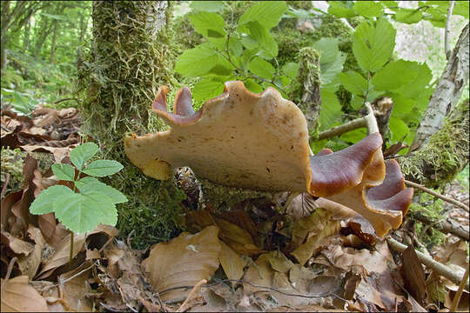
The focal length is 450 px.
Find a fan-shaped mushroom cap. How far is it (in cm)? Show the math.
Pixel: (268, 152)
Edges: (127, 136), (412, 191)
Span in pixels = √((412 - 127)² + (191 - 136)²) = 290 px
Actual span ≈ 19.6 cm
Distance = focal length × actual span / span in pixels = 450 × 19.6 / 290 = 30.4 cm
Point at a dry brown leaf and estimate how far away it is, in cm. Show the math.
Pixel: (183, 262)
Edges: (151, 283), (218, 239)
Span in pixels = √((218 - 151)² + (283 - 239)²) = 80 px
Actual span ≈ 6.0 cm
Distance = focal length × actual span / span in pixels = 450 × 6.0 / 80 = 33.8 cm
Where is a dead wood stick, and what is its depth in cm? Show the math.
Pixel: (431, 263)
Edges: (386, 239), (467, 283)
Span in pixels = √((467 - 386)² + (283 - 239)²) = 92 px
Actual span ≈ 8.0 cm
Distance = focal length × actual span / span in pixels = 450 × 8.0 / 92 = 39.1 cm
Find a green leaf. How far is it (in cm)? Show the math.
Pixel: (85, 211)
Edges: (54, 210), (117, 211)
Span in pixels = √((117 - 54)² + (211 - 210)²) = 63 px
Actual span ≈ 3.8 cm
Distance = focal length × actual span / span in pixels = 450 × 3.8 / 63 = 27.1 cm
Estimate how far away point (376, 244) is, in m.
0.429
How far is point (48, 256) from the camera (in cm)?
31.2
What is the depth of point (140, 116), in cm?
38.8
